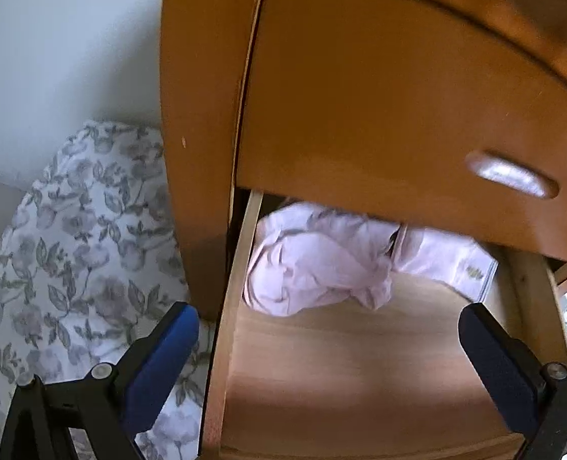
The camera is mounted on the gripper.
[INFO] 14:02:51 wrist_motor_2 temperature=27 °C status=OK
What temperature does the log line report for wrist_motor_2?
The log line reports a temperature of 27 °C.

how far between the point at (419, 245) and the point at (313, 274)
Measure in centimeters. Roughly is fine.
11cm

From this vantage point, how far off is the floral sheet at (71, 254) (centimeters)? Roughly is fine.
43cm

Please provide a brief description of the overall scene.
An open wooden drawer holds crumpled pale pink fabric towards its back, beneath a brown piece of furniture. A grey and white floral-patterned surface lies to the left, and two dark gripper fingers extend into view from the lower edges.

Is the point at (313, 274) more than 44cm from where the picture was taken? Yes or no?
no

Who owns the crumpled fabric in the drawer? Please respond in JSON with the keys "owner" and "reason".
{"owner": null, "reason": "Ownership cannot be determined from the photo."}

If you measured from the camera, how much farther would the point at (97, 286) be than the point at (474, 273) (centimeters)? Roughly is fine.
9cm

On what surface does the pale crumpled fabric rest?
The bottom of an open drawer.

